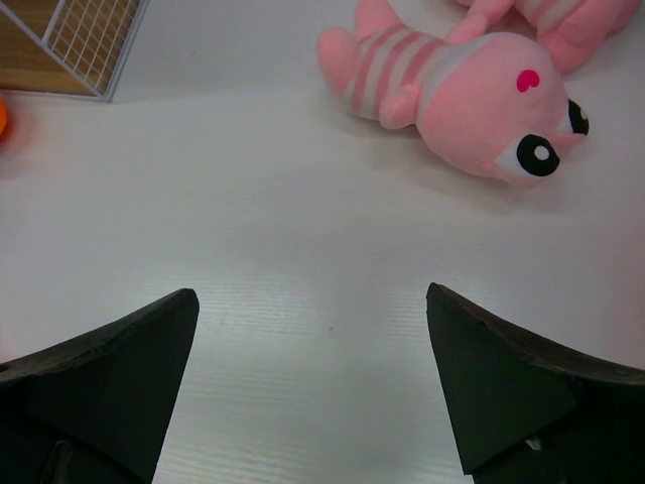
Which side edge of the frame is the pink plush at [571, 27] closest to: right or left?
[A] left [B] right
B
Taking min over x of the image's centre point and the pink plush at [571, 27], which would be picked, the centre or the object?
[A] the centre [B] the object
A
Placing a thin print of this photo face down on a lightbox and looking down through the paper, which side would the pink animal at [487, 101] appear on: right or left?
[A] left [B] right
A
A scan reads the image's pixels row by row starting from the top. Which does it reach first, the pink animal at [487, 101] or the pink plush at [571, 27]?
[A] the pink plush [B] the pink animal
A
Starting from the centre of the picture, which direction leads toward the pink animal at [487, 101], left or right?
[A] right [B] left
A
